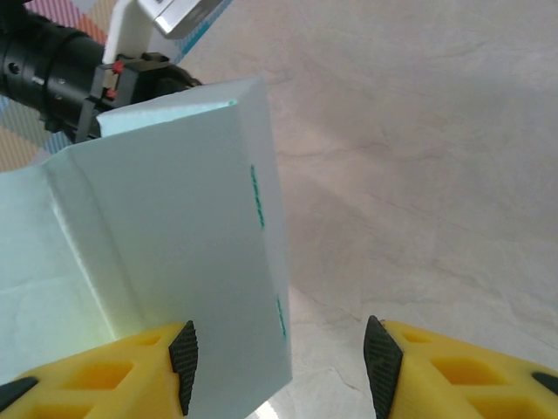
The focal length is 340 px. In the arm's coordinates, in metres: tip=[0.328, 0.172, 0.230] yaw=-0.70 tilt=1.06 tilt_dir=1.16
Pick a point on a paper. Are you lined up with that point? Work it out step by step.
Paper: pixel (146, 227)
Where the gripper would land if lowered vertically: (410, 384)
Error right in the image ≈ -0.021 m
Error up in the image ≈ 0.024 m
Image right, in the arm's axes = (cos(yaw), sin(yaw)) = (cos(-0.70), sin(-0.70)) = (0.765, -0.644)
Image up, in the arm's axes = (-sin(yaw), cos(yaw)) = (0.644, 0.765)
Move = error right × image right + error up × image up = -0.021 × (0.765, -0.644) + 0.024 × (0.644, 0.765) = (-0.001, 0.032) m
New position = tip + move = (0.328, 0.172) + (-0.001, 0.032) = (0.327, 0.204) m
Distance to move = √((-0.001)² + 0.032²) = 0.032 m
Lined up (within 0.02 m)? 0.032 ≥ 0.02, so no
